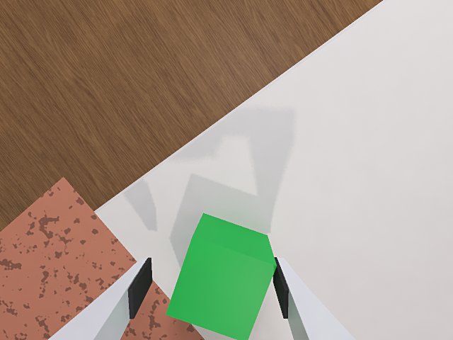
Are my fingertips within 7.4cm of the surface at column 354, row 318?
No
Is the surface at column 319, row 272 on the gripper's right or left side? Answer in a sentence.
To reach the surface at column 319, row 272, the hand has to go right.
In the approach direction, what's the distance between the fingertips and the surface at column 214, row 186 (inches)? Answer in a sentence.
The along-axis distance from the fingertips to the surface at column 214, row 186 works out to 1.4in.
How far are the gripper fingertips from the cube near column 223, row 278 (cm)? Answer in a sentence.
From the fingertips, the distance to the cube near column 223, row 278 comes to 1.6cm.
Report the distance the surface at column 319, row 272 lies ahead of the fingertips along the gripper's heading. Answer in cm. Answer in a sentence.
In the gripper's forward direction, the gap from the tips to the surface at column 319, row 272 measures 3.0cm.
